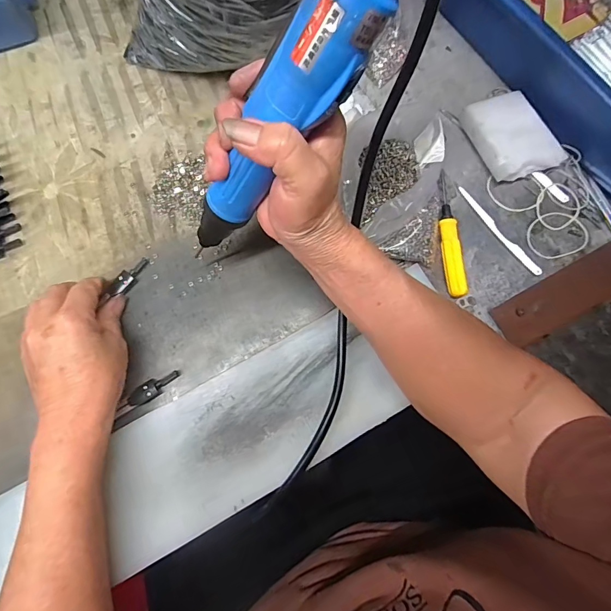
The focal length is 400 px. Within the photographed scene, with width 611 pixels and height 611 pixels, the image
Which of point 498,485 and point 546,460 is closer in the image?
point 546,460

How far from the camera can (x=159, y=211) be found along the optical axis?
0.365m

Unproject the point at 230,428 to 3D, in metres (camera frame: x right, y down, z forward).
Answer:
(-0.058, 0.092, 0.326)

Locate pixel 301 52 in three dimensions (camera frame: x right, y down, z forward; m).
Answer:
(-0.002, -0.112, 0.166)

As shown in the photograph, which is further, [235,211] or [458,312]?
[458,312]

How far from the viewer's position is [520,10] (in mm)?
321

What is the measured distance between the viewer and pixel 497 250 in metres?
0.361

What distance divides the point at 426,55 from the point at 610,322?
2.753 ft

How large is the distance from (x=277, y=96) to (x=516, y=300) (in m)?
0.270

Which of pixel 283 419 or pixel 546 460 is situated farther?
pixel 283 419

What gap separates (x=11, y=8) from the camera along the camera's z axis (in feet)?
1.146

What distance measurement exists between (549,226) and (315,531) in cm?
38.7

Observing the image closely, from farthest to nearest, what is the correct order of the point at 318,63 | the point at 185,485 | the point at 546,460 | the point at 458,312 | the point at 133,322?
the point at 133,322, the point at 185,485, the point at 458,312, the point at 546,460, the point at 318,63

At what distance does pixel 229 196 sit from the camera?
243mm

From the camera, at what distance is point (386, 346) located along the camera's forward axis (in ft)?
0.940

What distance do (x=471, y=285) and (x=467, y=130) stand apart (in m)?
0.151

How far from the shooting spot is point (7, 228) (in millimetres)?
355

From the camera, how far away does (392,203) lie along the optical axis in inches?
13.15

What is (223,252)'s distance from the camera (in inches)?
14.24

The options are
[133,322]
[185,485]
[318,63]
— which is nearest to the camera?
[318,63]

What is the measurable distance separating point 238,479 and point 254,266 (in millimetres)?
169

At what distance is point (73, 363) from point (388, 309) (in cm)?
21.3

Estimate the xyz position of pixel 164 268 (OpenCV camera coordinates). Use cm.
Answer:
(-12.6, -3.5, 35.6)
